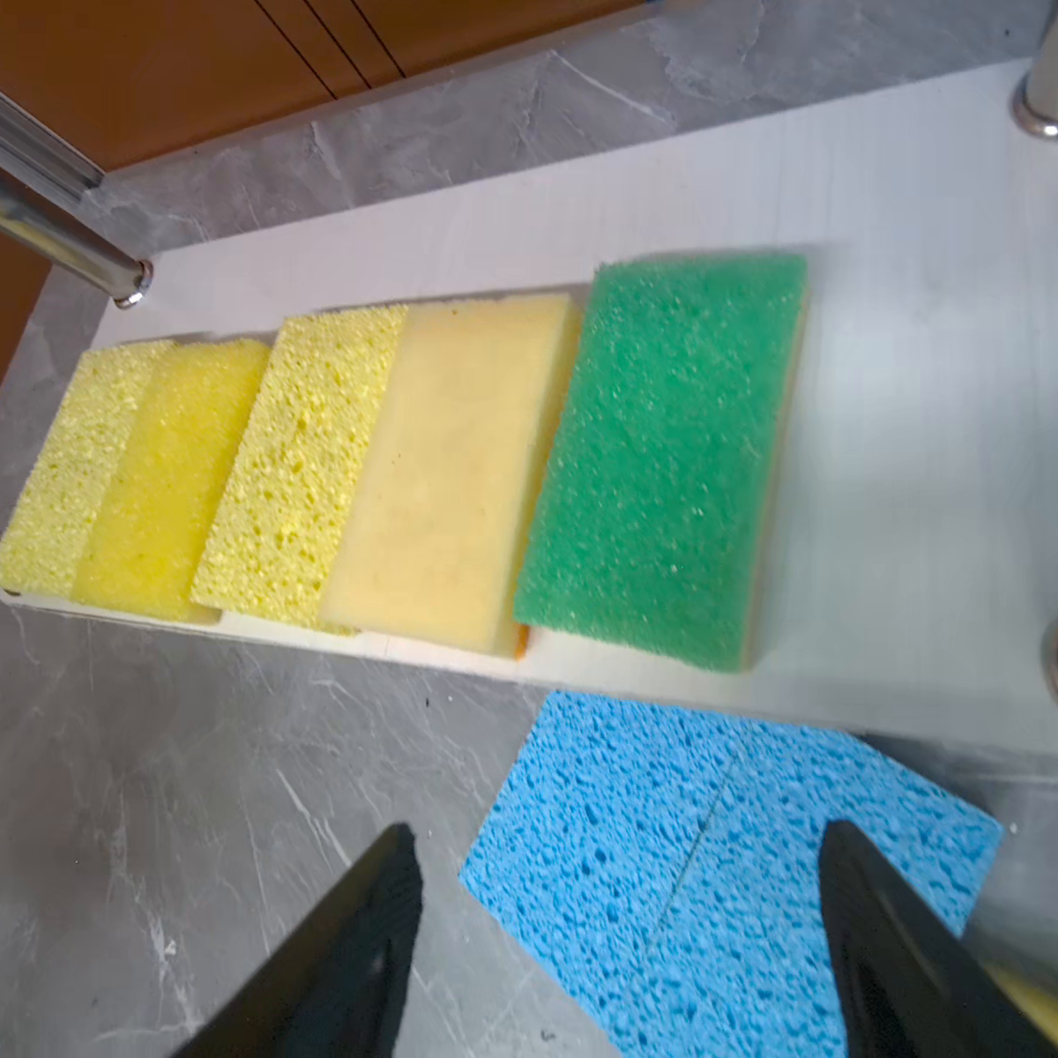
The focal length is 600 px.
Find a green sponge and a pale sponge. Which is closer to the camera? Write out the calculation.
Green sponge: at (652, 501), depth ≈ 16.7 cm
Pale sponge: at (264, 567), depth ≈ 22.3 cm
Comparison: 16.7 < 22.3
Closer to the camera: green sponge
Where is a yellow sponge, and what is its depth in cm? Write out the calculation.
Location: (194, 409)
Endpoints: (142, 615), (195, 345)
Span in pixels = √((195 − 142)² + (615 − 345)²) = 275 px
Physical span ≈ 11.6 cm
Distance = focal length × physical span / span in pixels = 600 × 11.6 / 275 = 25.3 cm
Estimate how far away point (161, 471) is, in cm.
25.7
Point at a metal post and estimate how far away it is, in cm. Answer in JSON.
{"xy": [77, 248], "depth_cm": 32.1}
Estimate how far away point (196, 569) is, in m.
0.237
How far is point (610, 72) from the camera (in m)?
0.356
